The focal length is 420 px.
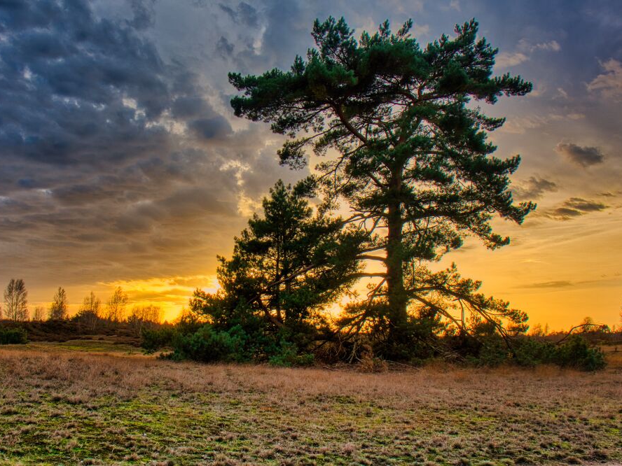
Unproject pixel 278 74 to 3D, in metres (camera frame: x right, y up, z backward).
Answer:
(-1.47, 7.21, -19.25)

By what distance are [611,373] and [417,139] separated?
11.8 m

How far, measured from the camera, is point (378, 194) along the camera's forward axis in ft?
63.1

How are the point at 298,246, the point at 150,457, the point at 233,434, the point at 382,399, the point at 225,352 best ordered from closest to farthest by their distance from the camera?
the point at 150,457, the point at 233,434, the point at 382,399, the point at 225,352, the point at 298,246

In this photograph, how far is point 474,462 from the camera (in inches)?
224

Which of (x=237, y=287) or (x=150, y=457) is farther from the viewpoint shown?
(x=237, y=287)

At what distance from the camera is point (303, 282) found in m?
18.9

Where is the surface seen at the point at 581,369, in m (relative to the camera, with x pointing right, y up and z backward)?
(11.07, -5.59, -17.12)

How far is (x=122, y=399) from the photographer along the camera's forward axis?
8.11 m

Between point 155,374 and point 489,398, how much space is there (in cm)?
847

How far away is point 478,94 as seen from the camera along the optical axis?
66.0 feet

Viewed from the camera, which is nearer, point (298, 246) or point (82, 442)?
point (82, 442)

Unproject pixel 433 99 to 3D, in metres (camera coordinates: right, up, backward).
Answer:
(6.02, 6.52, -20.57)

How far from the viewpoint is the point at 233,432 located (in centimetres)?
655

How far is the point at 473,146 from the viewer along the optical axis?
61.7 ft

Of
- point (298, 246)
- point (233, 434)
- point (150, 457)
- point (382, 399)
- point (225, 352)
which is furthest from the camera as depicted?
point (298, 246)

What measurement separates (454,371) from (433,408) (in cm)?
725

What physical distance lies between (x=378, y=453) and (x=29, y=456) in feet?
14.2

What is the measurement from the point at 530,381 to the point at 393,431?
342 inches

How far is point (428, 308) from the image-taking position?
18.9 m

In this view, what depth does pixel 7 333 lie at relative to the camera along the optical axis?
82.1 ft

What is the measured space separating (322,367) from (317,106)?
11797mm

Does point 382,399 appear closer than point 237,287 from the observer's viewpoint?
Yes
